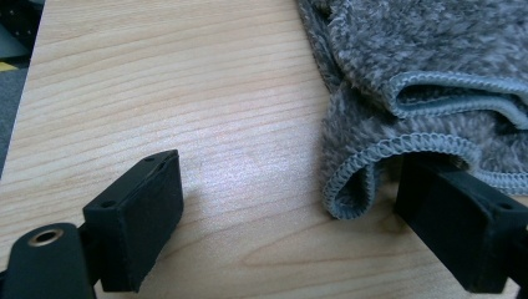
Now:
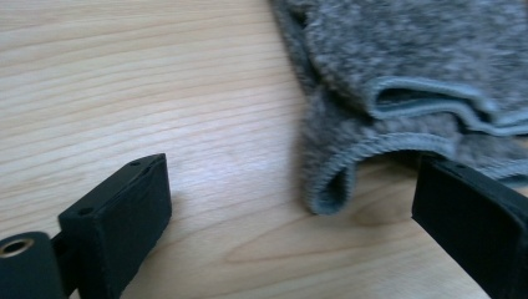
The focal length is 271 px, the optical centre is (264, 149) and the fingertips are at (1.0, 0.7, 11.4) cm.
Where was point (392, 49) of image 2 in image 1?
[422, 41]
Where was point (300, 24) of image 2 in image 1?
[325, 19]
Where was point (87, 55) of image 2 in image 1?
[120, 61]
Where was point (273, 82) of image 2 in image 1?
[297, 81]
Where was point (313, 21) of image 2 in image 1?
[336, 16]
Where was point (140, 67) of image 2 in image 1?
[166, 71]
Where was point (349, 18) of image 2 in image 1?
[377, 10]
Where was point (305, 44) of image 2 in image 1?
[329, 40]
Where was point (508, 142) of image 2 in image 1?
out of view
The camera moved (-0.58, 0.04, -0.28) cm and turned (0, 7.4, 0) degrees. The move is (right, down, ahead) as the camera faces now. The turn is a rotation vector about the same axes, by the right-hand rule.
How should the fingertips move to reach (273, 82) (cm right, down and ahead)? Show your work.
Same point in image 1: (297, 81)
Lens distortion: small
Corrected for the turn = (297, 81) rotated by (0, -7.4, 0) degrees = (262, 81)
Disparity in x = 262 - 273 = -11 px
Pixels from centre = 262 - 264 = -2 px
Depth = (focal length × move right - pixels from centre × move ahead) / disparity = (271 × (-0.58) - (-2) × (-0.28)) / (-11) = (-157.18 - 0.56) / (-11) = -157.74 / (-11) = 14.3 cm
Right of the camera = (x - centre x) × depth / focal length = (273 - 264) × 14.3 / 271 = 0.5 cm
Down from the camera = (y - centre y) × depth / focal length = (82 - 149) × 14.3 / 271 = -3.5 cm
From the fingertips = (right, down, depth) - fingertips = (0.5, -3.5, 14.3) - (1.0, 0.7, 11.4) = (-0.5, -4.2, 2.9) cm
Between the fingers? no
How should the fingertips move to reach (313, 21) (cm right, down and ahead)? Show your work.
Same point in image 1: (336, 16)
Lens distortion: small
Corrected for the turn = (336, 16) rotated by (0, -7.4, 0) degrees = (300, 19)
Disparity in x = 300 - 313 = -13 px
Pixels from centre = 300 - 264 = 36 px
Depth = (focal length × move right - pixels from centre × move ahead) / disparity = (271 × (-0.58) - 36 × (-0.28)) / (-13) = (-157.18 - (-10.08)) / (-13) = -147.1 / (-13) = 11.3 cm
Right of the camera = (x - centre x) × depth / focal length = (313 - 264) × 11.3 / 271 = 2.0 cm
Down from the camera = (y - centre y) × depth / focal length = (21 - 149) × 11.3 / 271 = -5.3 cm
From the fingertips = (right, down, depth) - fingertips = (2.0, -5.3, 11.3) - (1.0, 0.7, 11.4) = (1.0, -6.0, -0.1) cm
Between the fingers? no
